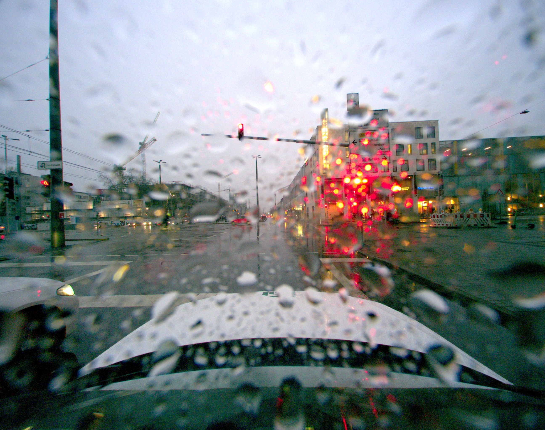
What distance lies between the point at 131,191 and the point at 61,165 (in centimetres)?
7683

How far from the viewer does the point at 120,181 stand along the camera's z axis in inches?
2971

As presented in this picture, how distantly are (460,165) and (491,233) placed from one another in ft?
148

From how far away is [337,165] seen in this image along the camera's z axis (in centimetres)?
1089

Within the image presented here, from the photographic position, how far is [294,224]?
56949 millimetres

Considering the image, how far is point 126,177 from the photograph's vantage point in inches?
2910

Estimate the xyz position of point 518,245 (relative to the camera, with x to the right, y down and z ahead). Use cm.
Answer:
(857, 111, 722)

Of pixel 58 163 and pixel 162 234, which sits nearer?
pixel 58 163

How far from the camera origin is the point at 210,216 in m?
76.8

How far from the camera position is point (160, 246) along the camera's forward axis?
57.6ft

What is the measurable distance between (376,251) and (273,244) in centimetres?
473

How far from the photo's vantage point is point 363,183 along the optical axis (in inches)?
1892

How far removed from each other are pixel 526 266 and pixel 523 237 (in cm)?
610

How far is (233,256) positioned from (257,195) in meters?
38.9

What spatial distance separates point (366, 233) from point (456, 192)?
25.6 feet

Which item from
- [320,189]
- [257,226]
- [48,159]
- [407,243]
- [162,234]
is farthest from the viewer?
[320,189]

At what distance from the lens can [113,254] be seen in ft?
26.4

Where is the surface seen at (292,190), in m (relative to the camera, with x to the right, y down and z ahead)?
(4.45, -6.46, 56.63)

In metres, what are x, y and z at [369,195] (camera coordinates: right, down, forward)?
(20.38, -3.97, 44.42)

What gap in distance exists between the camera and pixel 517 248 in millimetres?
6881

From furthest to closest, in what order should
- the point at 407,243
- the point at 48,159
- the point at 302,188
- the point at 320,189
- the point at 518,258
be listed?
the point at 302,188
the point at 320,189
the point at 48,159
the point at 407,243
the point at 518,258

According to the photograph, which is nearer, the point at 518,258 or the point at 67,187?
the point at 518,258

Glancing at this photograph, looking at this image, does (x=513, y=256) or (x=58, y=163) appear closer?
(x=513, y=256)
